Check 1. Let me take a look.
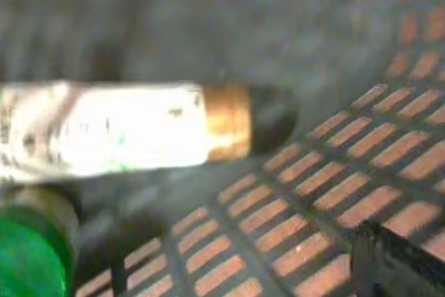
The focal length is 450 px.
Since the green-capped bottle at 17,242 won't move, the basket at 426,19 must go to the left in the image to meet it.
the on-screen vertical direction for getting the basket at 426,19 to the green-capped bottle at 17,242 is down
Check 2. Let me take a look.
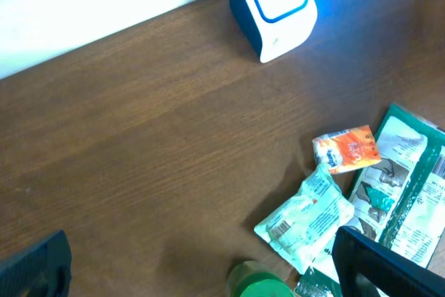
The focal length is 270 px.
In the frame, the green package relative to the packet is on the right.
